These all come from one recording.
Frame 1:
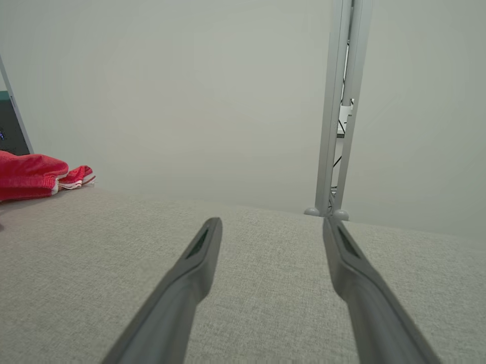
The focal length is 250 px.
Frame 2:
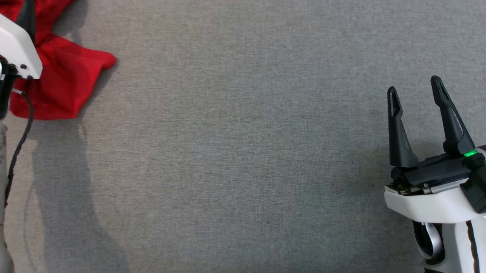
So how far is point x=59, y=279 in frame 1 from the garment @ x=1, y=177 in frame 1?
244 mm.
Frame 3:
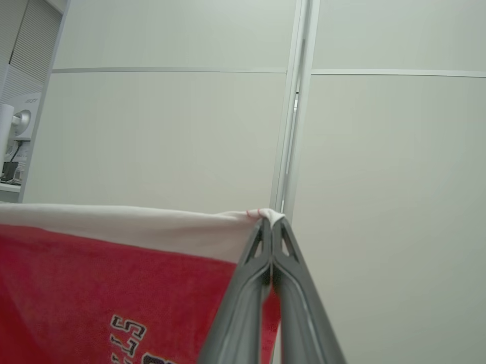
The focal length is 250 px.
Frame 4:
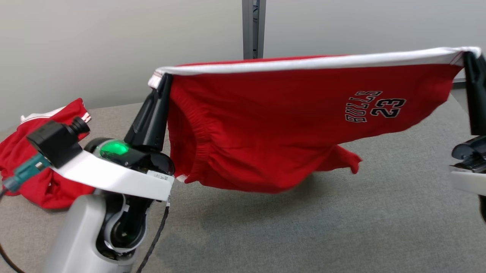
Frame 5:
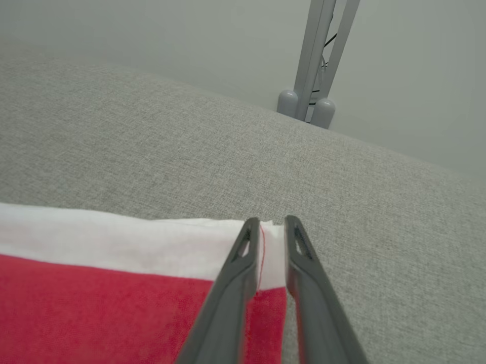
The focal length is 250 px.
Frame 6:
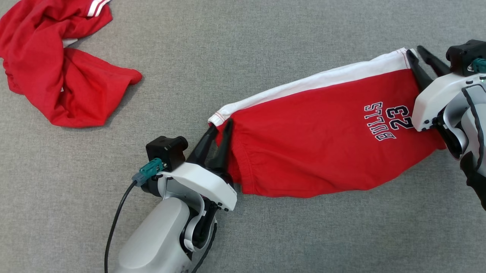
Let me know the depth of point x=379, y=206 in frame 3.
632 mm.
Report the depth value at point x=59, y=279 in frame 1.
221 mm.
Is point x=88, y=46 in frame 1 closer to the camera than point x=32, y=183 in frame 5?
No.
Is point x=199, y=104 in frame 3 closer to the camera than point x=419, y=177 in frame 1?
No.
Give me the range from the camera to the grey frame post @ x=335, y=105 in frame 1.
508 mm.
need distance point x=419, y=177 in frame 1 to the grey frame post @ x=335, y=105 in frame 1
236 mm.
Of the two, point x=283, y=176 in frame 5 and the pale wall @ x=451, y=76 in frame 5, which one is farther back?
The pale wall @ x=451, y=76 in frame 5.
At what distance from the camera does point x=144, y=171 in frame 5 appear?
150 mm.
